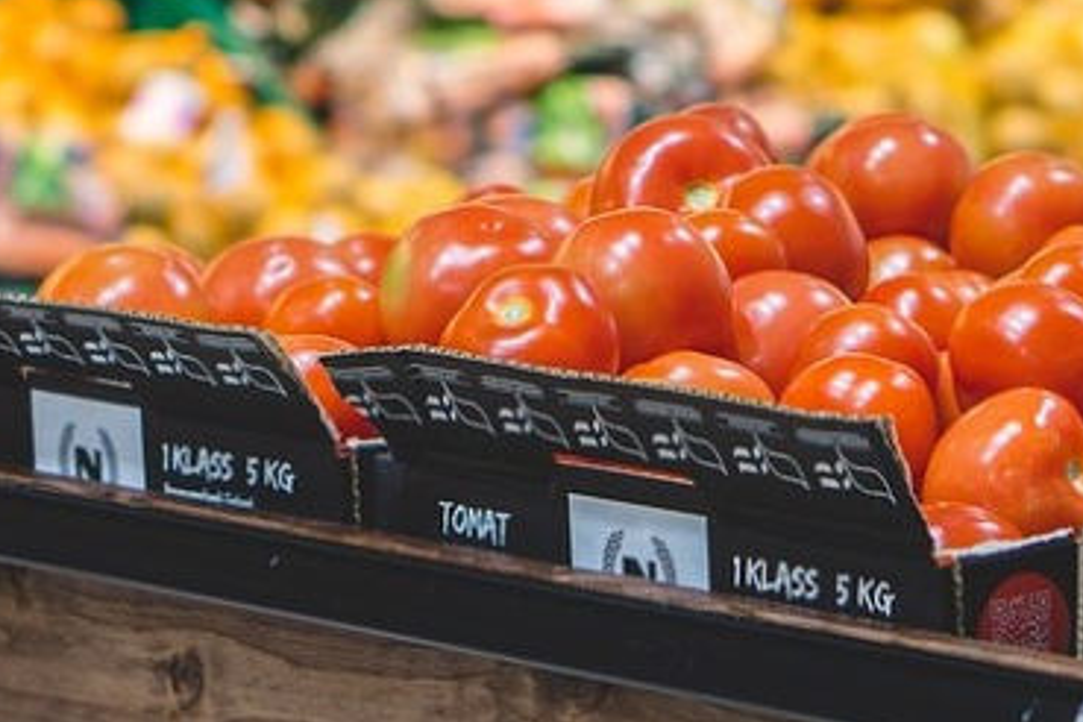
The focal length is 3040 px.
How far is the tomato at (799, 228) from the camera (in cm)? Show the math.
Edges: (736, 176), (862, 294)
Real size ≈ 12.7 cm
Size in pixels = √((862 − 736)² + (294 − 176)²) = 173 px
Distance from the camera = focal length × real size / size in pixels = 3040 × 12.7 / 173 = 223.2 cm
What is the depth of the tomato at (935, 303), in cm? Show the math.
Edges: (870, 288), (950, 339)
Real size ≈ 6.8 cm
Size in pixels = √((950 − 870)² + (339 − 288)²) = 95 px
Distance from the camera = focal length × real size / size in pixels = 3040 × 6.8 / 95 = 217.6 cm
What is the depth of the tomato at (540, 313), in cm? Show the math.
Edges: (444, 328), (620, 353)
Real size ≈ 11.6 cm
Size in pixels = √((620 − 444)² + (353 − 328)²) = 178 px
Distance from the camera = focal length × real size / size in pixels = 3040 × 11.6 / 178 = 198.1 cm
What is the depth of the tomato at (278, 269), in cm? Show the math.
Edges: (213, 316), (331, 243)
Real size ≈ 10.7 cm
Size in pixels = √((331 − 213)² + (316 − 243)²) = 139 px
Distance from the camera = focal length × real size / size in pixels = 3040 × 10.7 / 139 = 234.0 cm
